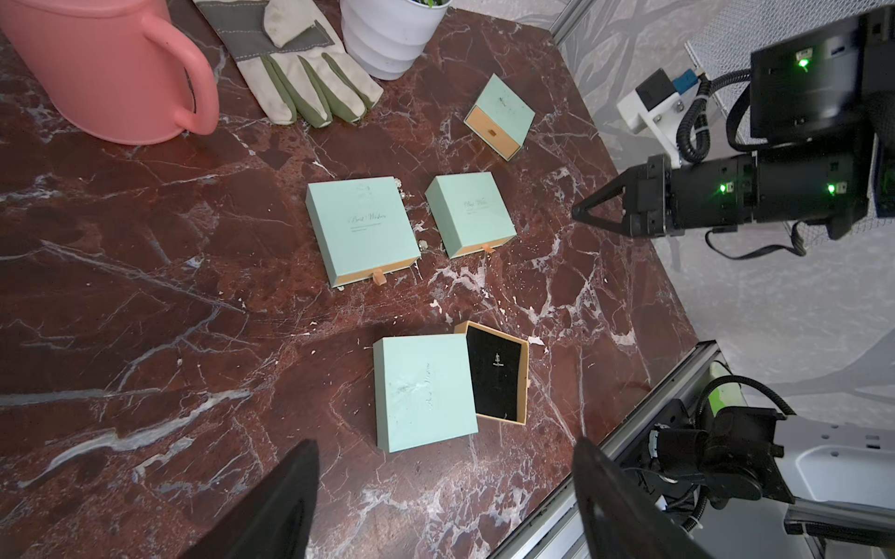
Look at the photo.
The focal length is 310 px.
Query: Do I correct left or right to get aligned with the mint-green jewelry box near column 421, row 365?
A: right B: left
Result: B: left
Query: How should I move, left or right, to get my gripper in line with the marble near column 188, row 354?
A: left B: right
Result: A: left
Query: 20 centimetres forward along the gripper axis — would that still leave it short of the marble near column 188, row 354?
A: Yes B: No
Result: B: No
Query: how far ahead of the gripper tips is the mint-green jewelry box near column 421, row 365 along its axis
A: 17 centimetres B: 55 centimetres C: 37 centimetres D: 25 centimetres
Result: A: 17 centimetres
